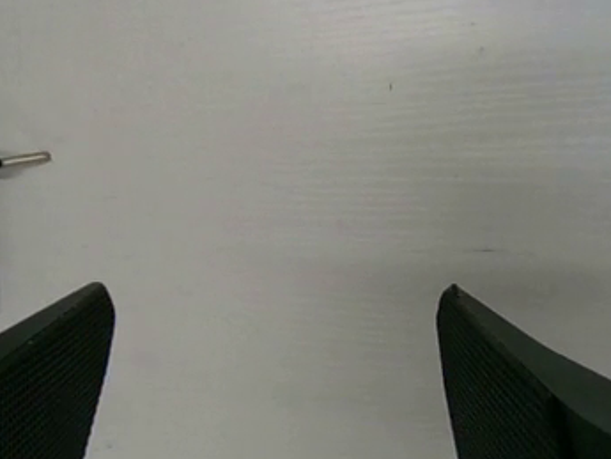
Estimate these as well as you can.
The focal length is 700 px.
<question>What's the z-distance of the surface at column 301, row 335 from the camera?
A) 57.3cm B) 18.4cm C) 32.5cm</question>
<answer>C</answer>
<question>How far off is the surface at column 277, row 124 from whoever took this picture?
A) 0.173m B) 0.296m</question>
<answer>B</answer>
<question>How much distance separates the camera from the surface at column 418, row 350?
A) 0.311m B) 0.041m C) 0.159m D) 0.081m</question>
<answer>A</answer>
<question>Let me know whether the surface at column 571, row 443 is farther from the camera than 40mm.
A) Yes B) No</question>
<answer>A</answer>
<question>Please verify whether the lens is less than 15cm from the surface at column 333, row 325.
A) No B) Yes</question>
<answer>A</answer>
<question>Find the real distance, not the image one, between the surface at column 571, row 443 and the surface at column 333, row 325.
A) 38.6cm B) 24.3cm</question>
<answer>B</answer>
